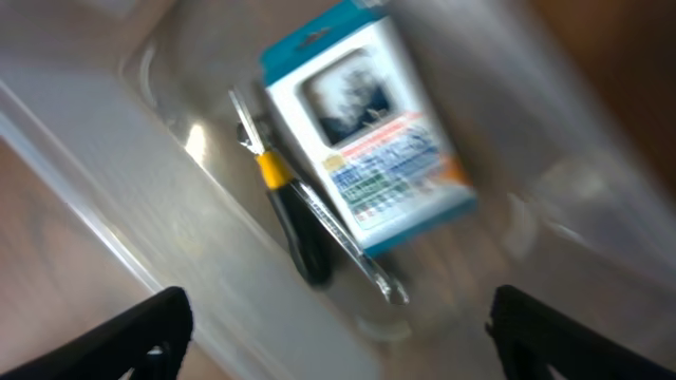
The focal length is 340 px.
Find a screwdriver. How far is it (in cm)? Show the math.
Pixel: (301, 227)
Edges: (269, 190), (297, 179)
Apparent size = sqrt((297 - 269)^2 + (190 - 179)^2) = 30 px
Physical size: about 2.1 cm
Depth = focal length * physical size / apparent size = 340 * 2.1 / 30 = 23.8 cm
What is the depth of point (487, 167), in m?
0.232
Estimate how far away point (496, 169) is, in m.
0.232
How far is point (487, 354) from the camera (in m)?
0.257
